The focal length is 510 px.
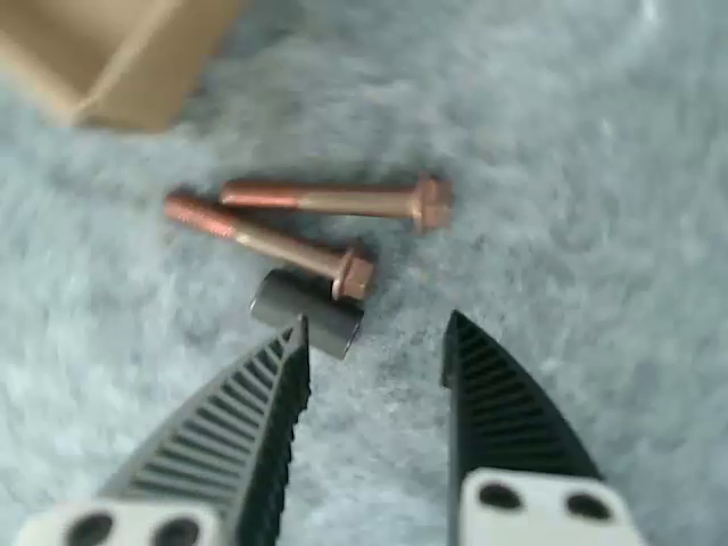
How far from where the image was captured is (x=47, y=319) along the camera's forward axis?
0.192m

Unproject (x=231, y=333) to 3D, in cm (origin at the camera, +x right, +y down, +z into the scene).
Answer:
(-4.7, 2.0, 18.0)

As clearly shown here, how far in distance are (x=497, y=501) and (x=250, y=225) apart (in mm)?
115

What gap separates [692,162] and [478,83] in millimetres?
63

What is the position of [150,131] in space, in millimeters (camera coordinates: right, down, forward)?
(-68, -47, 165)

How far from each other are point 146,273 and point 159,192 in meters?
0.029

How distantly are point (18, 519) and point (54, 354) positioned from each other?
86mm

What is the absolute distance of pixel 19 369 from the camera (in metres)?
0.200

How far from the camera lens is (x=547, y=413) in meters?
0.101

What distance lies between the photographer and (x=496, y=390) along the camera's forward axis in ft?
0.351

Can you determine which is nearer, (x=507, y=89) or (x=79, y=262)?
(x=507, y=89)

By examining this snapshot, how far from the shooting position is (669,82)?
0.140m

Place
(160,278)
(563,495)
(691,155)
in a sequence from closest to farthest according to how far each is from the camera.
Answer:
(563,495) < (691,155) < (160,278)

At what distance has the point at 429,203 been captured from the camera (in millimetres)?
152

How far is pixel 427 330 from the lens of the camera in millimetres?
168

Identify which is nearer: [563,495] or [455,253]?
[563,495]

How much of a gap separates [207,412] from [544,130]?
0.385 feet

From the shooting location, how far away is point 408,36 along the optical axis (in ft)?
0.487

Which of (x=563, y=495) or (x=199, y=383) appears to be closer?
(x=563, y=495)

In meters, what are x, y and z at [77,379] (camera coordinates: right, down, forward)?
(-0.109, 0.039, 0.196)

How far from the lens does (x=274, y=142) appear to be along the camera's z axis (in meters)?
0.162

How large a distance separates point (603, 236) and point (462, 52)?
6.7 centimetres

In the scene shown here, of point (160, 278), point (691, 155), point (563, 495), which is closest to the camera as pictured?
point (563, 495)
